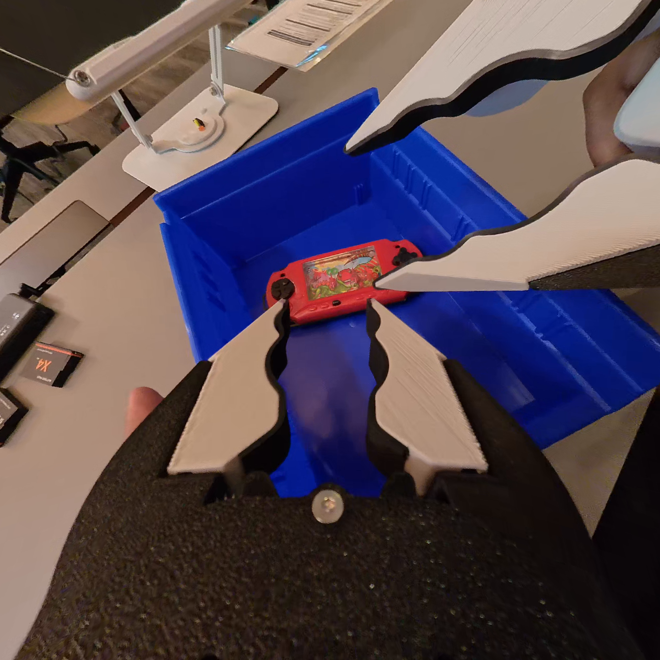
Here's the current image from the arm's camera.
How far does the spot at (640, 61) lie from the point of view of this shot? Measure in cm. 10.1 cm
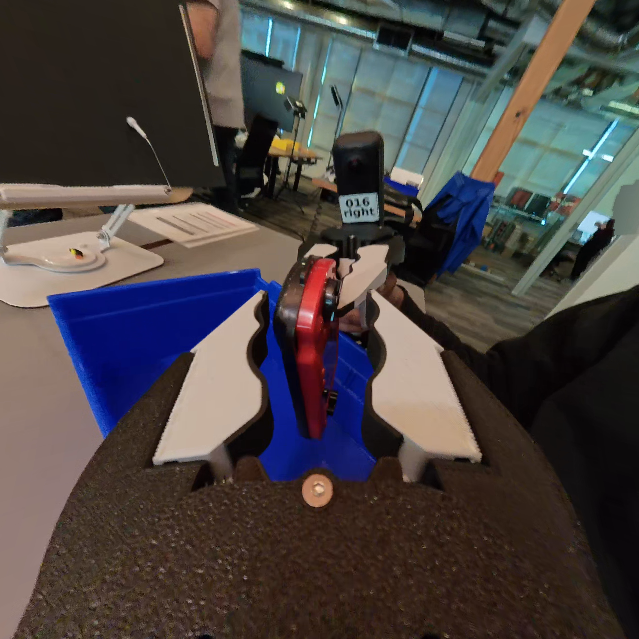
How far does the spot at (48, 255) lie from the point of view of this shot? Measure in cm. 40.8 cm
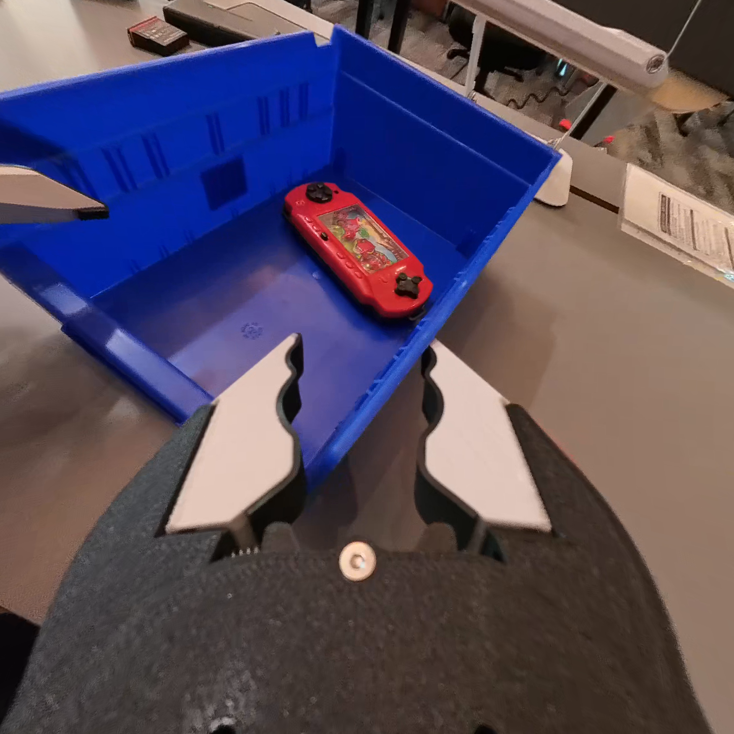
How far does the spot at (672, 234) lie from the point of view of this shot? Measure in cm. 42.4 cm
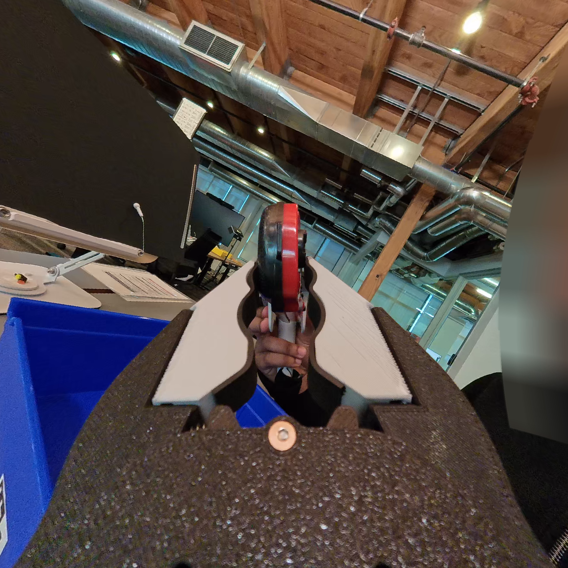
How far does the spot at (17, 77) lie from the point of view of this shot? Measure in cm. 28.1 cm
